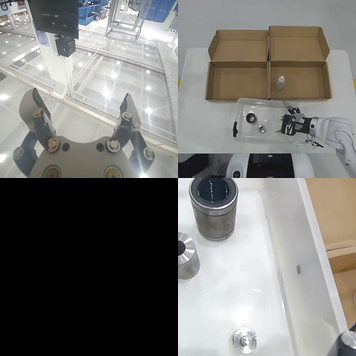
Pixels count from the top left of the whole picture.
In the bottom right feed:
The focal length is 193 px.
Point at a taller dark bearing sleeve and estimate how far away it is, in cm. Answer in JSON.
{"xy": [214, 206], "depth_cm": 19.5}
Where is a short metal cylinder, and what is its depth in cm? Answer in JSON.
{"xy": [178, 254], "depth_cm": 21.0}
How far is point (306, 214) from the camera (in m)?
0.179
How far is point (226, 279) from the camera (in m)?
0.249
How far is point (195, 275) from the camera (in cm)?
24.5
